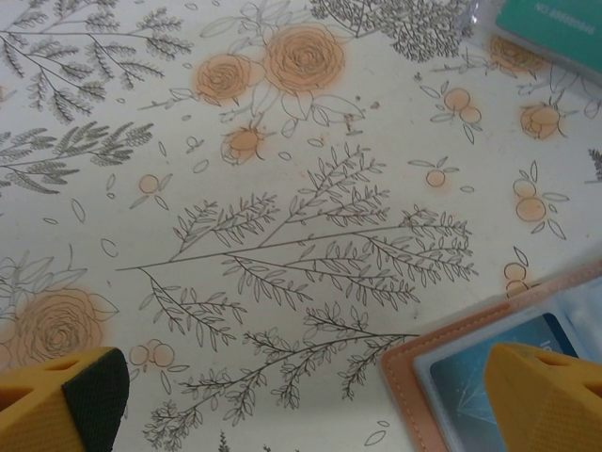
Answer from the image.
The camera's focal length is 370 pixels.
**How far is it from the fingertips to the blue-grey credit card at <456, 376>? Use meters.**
0.080 m.

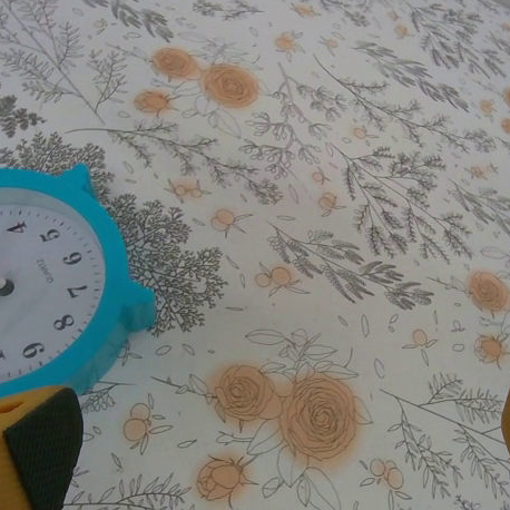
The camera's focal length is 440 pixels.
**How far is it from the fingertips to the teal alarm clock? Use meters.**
0.144 m.

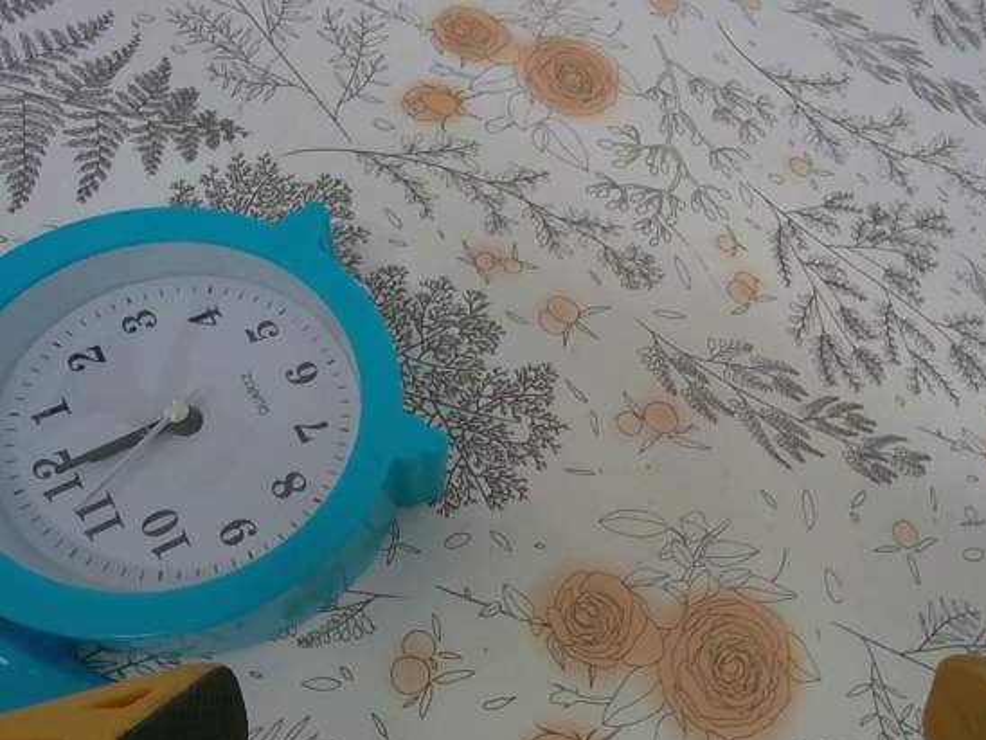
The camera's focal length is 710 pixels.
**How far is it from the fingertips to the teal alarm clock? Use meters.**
0.120 m.

